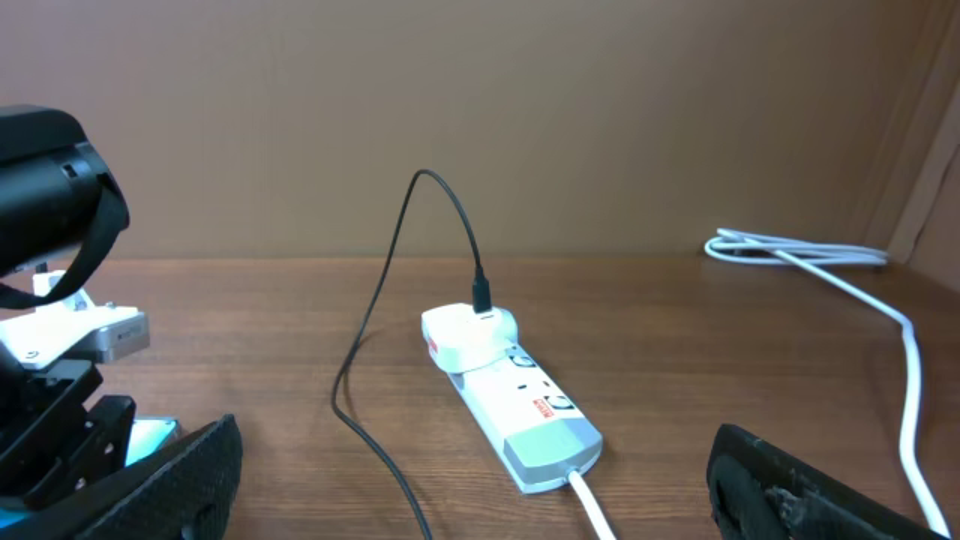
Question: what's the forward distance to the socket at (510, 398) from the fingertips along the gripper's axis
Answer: About 8.3 in along the axis.

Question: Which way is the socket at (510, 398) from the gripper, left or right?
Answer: It's right for the socket at (510, 398).

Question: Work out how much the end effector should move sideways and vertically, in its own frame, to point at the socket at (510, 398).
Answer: The gripper should go 1.0 in to the right and 6.3 in down.

